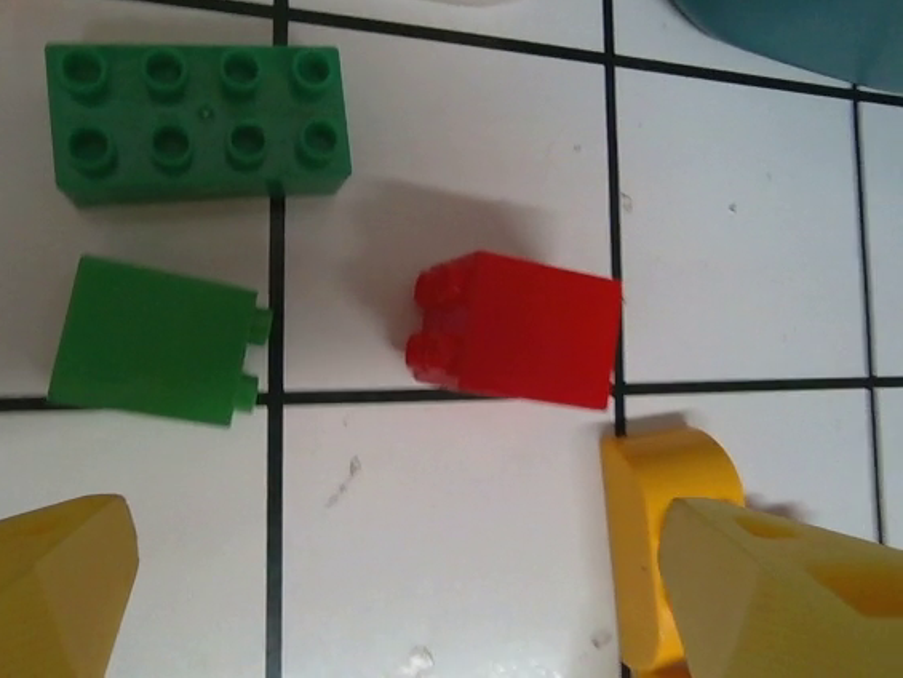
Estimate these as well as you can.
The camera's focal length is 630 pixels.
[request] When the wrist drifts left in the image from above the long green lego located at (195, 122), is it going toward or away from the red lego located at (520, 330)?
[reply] away from
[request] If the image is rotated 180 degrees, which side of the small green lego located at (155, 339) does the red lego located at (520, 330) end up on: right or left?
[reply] left
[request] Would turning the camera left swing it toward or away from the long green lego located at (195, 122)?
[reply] toward
